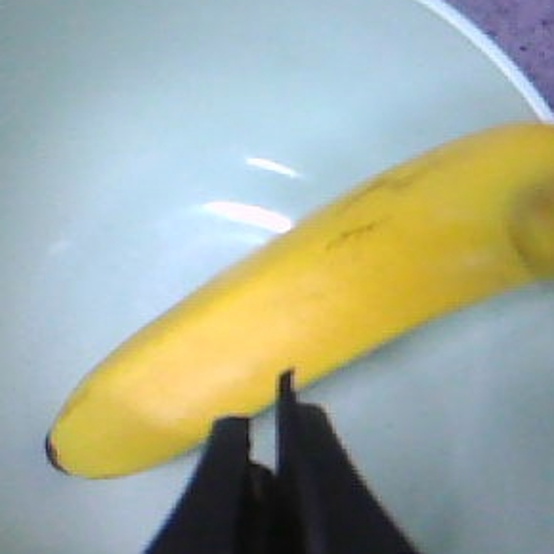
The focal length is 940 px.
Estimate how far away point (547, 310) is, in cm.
24.0
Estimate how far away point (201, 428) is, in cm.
25.7
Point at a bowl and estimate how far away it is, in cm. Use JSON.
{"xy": [148, 96], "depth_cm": 28.8}
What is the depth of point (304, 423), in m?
0.109
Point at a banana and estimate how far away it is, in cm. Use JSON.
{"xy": [509, 207], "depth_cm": 21.3}
